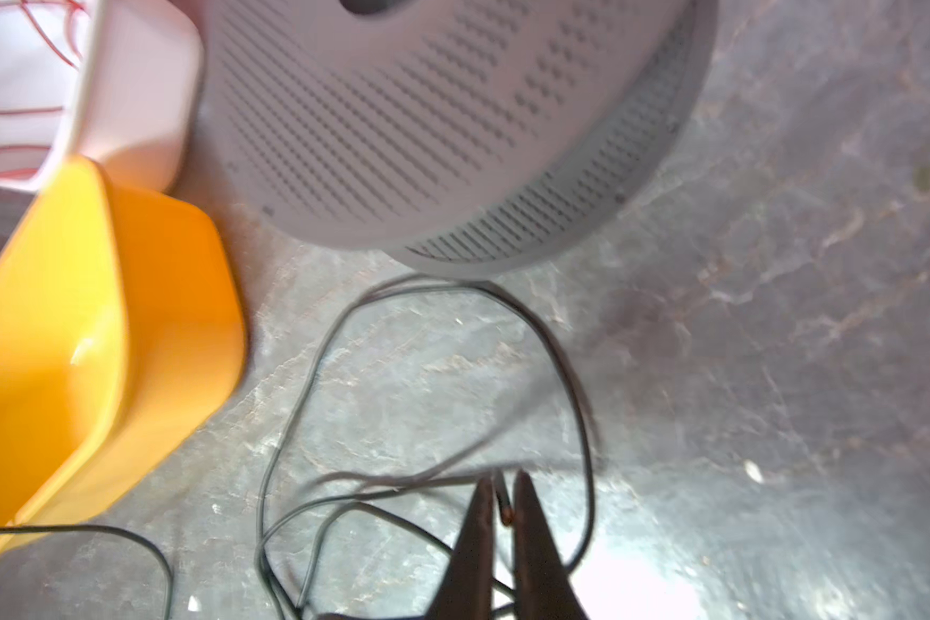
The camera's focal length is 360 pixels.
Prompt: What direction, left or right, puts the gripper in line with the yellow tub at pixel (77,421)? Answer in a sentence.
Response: To line up with the yellow tub at pixel (77,421), the gripper must shift left.

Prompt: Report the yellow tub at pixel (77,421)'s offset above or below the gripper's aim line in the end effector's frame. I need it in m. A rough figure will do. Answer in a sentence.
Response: For the arm to point straight at the yellow tub at pixel (77,421), its up/down shift in the gripper's own frame is 0.14 metres down.

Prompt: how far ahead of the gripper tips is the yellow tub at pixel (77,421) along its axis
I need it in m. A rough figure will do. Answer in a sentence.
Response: The remaining forward travel before the fingers are even with the yellow tub at pixel (77,421) is 0.17 metres.

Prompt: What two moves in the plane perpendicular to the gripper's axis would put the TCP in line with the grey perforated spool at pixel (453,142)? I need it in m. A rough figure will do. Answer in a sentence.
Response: The sideways and vertical offset from the gripper's axis to the grey perforated spool at pixel (453,142) is 0.01 metres to the left and 0.08 metres up.

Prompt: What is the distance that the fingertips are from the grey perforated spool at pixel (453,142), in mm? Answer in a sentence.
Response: The grey perforated spool at pixel (453,142) sits 89 millimetres from the gripper's fingertips.

